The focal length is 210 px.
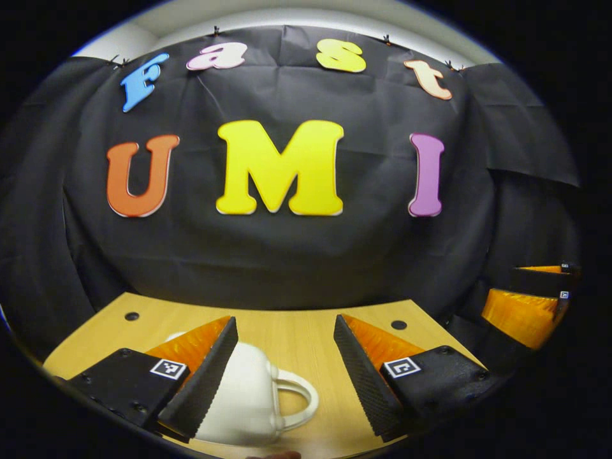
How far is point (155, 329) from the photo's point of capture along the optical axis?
0.390 m

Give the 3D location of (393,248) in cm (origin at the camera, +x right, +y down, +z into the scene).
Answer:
(28.5, 7.0, 62.2)

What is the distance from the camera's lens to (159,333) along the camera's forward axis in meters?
0.380

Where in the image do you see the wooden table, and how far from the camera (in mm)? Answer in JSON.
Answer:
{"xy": [291, 328], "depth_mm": 522}

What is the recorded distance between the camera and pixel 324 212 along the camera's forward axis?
56.0cm

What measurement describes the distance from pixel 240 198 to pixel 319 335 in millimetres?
480

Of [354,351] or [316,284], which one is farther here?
[316,284]

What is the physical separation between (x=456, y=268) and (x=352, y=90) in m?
0.875

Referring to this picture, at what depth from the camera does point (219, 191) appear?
0.512 meters

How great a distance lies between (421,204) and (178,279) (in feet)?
2.740

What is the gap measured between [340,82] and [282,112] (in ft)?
0.799

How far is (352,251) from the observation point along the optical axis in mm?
597

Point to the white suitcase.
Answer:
(247, 398)

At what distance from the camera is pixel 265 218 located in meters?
0.542

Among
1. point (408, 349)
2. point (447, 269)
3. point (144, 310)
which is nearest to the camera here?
point (408, 349)

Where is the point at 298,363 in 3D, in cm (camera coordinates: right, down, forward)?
(-1.0, 35.4, 38.1)

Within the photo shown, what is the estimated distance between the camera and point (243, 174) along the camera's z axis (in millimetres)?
509

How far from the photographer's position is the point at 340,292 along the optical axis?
633 mm

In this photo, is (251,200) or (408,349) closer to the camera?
(408,349)
